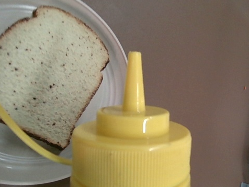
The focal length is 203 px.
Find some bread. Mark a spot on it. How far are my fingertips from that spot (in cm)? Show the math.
Where the fingertips would meet: at (137, 183), depth: about 16.4 cm
Bread: at (39, 72), depth: about 20.0 cm
Forward = object depth - fingertip depth = 20.0 - 16.4 = 3.6 cm
Right of the fingertips: about -9.9 cm
Down from the fingertips: about -9.7 cm
Distance = sqrt(forward^2 + right^2 + down^2) = sqrt(3.6^2 + (-9.9)^2 + (-9.7)^2) = 14.3 cm
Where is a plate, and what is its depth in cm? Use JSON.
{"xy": [13, 166], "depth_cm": 18.5}
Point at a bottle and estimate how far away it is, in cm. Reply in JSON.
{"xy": [131, 161], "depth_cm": 7.7}
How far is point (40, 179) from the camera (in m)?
0.188
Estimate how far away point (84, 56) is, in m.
0.228
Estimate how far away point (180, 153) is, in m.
0.088
